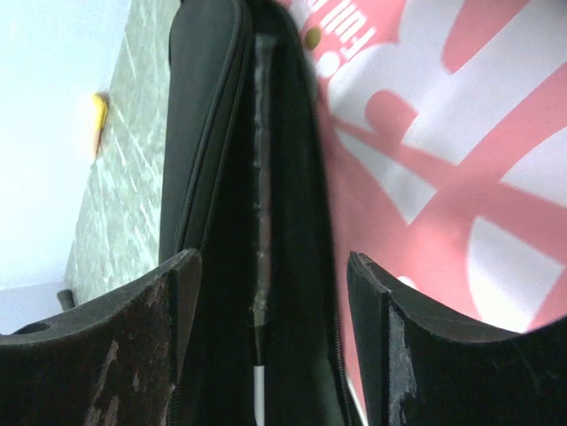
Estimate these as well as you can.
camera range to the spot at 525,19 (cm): 13.4
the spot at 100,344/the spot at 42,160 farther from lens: spot at 42,160
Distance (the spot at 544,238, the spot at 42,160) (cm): 62.7
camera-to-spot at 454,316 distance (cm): 8.1
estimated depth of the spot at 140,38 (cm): 41.9
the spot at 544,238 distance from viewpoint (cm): 12.9
